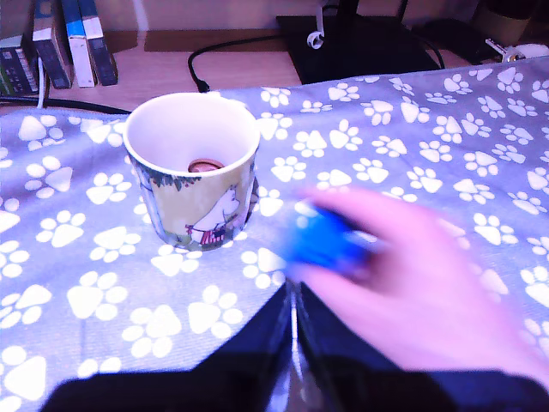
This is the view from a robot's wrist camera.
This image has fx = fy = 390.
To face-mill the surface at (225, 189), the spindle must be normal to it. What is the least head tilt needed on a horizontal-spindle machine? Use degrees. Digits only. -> 5
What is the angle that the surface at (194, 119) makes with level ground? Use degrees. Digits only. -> 77
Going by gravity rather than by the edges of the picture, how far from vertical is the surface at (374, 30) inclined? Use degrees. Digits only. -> 87
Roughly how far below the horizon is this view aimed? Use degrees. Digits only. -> 47
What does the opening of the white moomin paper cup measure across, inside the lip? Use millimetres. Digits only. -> 78
